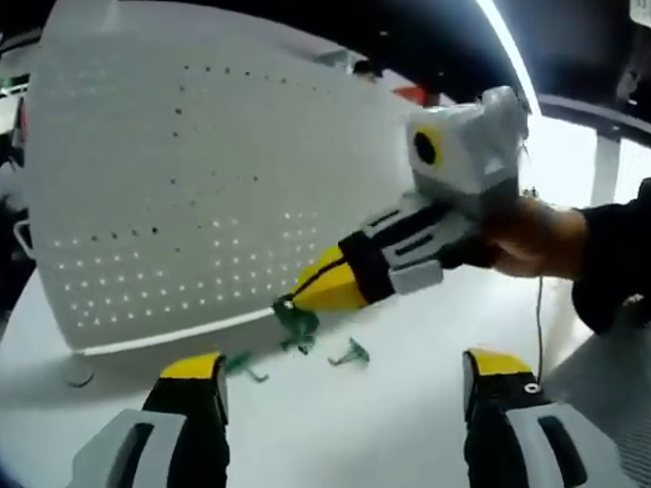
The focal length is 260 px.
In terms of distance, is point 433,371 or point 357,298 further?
point 433,371

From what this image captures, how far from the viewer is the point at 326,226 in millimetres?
420

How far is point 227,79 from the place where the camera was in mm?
245

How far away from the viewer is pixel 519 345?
1.076 ft

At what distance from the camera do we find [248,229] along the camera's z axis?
0.335 m

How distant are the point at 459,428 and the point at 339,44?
3702 mm

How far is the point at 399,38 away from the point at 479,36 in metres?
1.057

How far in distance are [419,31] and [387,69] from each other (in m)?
1.086

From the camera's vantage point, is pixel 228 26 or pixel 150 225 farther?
pixel 228 26

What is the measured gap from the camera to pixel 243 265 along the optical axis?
348 millimetres

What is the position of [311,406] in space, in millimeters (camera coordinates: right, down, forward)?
(-18, 173, 245)

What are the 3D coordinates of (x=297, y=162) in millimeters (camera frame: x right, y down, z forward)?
(-39, -109, 347)

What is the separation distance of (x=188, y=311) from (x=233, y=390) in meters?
0.123

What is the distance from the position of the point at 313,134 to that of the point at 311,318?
10.29 inches

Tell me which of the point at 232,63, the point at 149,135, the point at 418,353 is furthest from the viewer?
the point at 418,353

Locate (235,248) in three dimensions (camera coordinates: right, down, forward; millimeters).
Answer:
(-118, 7, 331)

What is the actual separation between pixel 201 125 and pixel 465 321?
1.616 ft

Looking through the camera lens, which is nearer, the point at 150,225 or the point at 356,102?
the point at 150,225

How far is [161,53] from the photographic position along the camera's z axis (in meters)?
0.183

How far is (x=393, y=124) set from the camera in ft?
1.446

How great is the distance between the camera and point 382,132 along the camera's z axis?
43.0 cm

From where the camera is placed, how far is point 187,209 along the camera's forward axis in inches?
10.75

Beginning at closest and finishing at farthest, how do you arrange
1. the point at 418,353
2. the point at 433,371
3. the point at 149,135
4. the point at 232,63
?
the point at 149,135 < the point at 232,63 < the point at 433,371 < the point at 418,353
